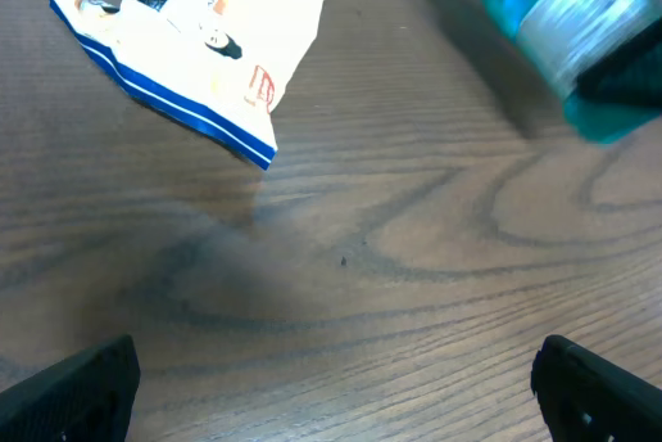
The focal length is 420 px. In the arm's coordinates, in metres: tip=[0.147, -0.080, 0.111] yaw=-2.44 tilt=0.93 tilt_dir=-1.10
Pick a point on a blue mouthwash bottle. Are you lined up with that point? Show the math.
Blue mouthwash bottle: pixel (566, 18)
Where the gripper would land if lowered vertically: (259, 383)
Error right in the image ~ 0.156 m
Error up in the image ~ 0.201 m
Image right, in the arm's axes = (cos(yaw), sin(yaw)) = (cos(-2.44), sin(-2.44)) = (-0.764, -0.645)
Image up, in the arm's axes = (-sin(yaw), cos(yaw)) = (0.645, -0.764)
Move = error right * image right + error up * image up = 0.156 * (-0.764, -0.645) + 0.201 * (0.645, -0.764) = (0.010, -0.254) m
Goal = tip + move = (0.147, -0.080) + (0.010, -0.254) = (0.157, -0.334) m
Length of the move = sqrt(0.010**2 + (-0.254)**2) = 0.254 m
Lined up (within 0.02 m)? 0.254 >= 0.02, so no
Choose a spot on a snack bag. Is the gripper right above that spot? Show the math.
Snack bag: pixel (200, 43)
Where the gripper would land if lowered vertically: (259, 383)
Error right in the image ~ -0.047 m
Error up in the image ~ 0.138 m
Image right, in the arm's axes = (cos(yaw), sin(yaw)) = (cos(-2.44), sin(-2.44)) = (-0.764, -0.645)
Image up, in the arm's axes = (-sin(yaw), cos(yaw)) = (0.645, -0.764)
Move = error right * image right + error up * image up = -0.047 * (-0.764, -0.645) + 0.138 * (0.645, -0.764) = (0.125, -0.075) m
Goal = tip + move = (0.147, -0.080) + (0.125, -0.075) = (0.272, -0.155) m
Length of the move = sqrt(0.125**2 + (-0.075)**2) = 0.146 m
Lined up (within 0.02 m)? 0.146 >= 0.02, so no
